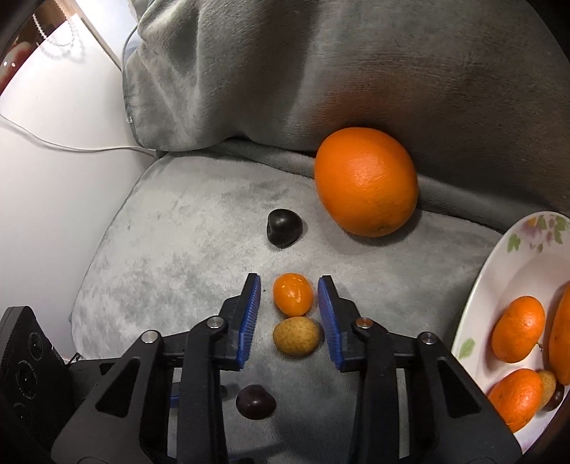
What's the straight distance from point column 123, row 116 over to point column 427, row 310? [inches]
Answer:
Roughly 19.0 inches in a straight line.
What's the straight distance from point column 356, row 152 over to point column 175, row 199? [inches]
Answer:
Roughly 8.9 inches in a straight line.
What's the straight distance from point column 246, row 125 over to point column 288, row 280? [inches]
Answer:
Roughly 5.7 inches in a straight line.
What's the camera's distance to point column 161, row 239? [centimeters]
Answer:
Depth: 22.5 centimeters.
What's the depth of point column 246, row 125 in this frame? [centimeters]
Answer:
It's roughly 18.9 centimeters from the lens.
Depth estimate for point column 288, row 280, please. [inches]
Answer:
Maybe 5.1 inches.
